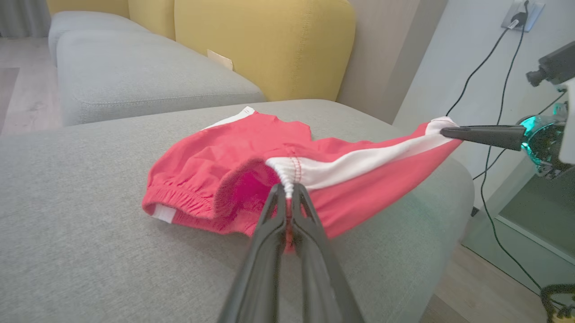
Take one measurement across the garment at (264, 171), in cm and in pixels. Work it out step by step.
True span ≈ 25.3 cm
Endpoints: (153, 166), (423, 180)
Span in pixels = √((423 - 153)² + (180 - 166)²) = 270 px
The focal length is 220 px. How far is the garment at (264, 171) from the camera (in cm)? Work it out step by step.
Distance = focal length · true span / span in pixels = 220 · 25.3 / 270 = 20.6 cm
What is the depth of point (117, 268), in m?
0.17
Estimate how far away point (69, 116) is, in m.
0.49
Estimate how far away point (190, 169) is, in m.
0.20
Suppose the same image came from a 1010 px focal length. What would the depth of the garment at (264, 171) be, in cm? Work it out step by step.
Distance = focal length · true span / span in pixels = 1010 · 25.3 / 270 = 94.6 cm
